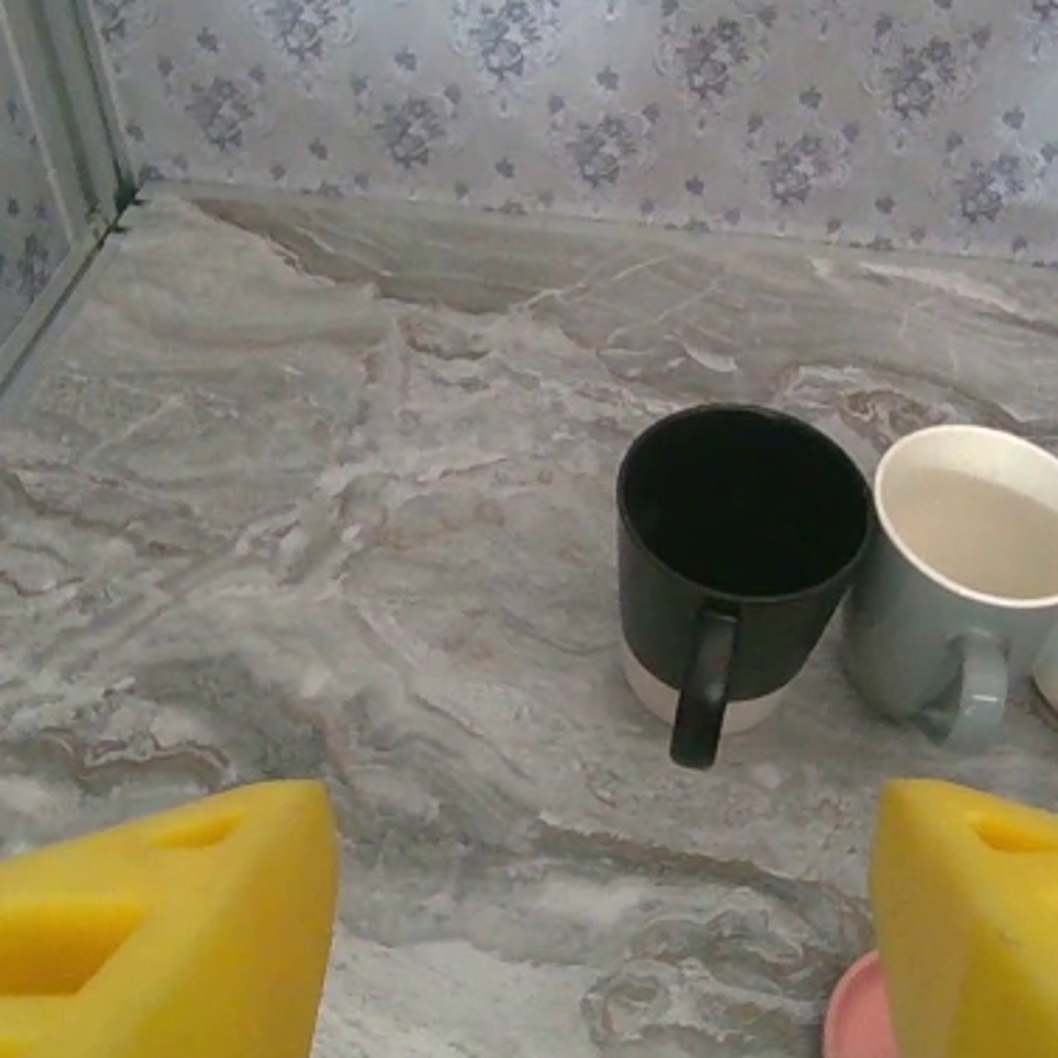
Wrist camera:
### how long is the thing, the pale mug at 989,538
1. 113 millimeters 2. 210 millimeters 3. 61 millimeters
1.

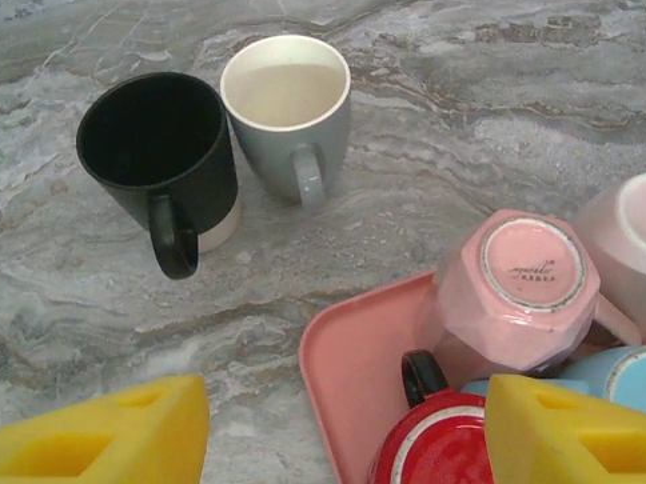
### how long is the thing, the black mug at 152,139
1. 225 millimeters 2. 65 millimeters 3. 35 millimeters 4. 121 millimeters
4.

